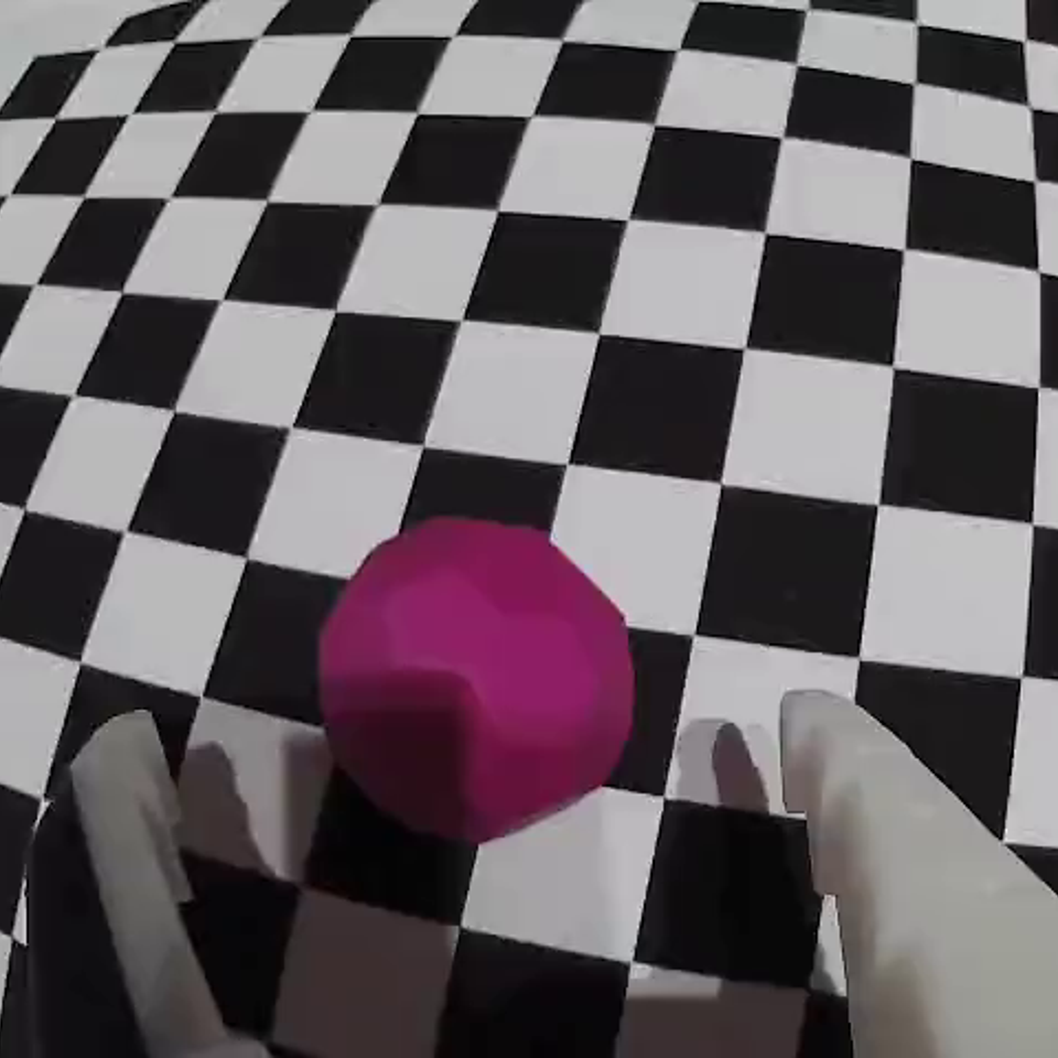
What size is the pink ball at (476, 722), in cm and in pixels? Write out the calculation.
True size ≈ 3.3 cm
Endpoints: (476, 521), (476, 840)
Size in pixels = 840 − 521 = 319 px
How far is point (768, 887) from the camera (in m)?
0.131
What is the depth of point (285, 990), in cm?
12.6
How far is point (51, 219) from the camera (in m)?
0.183
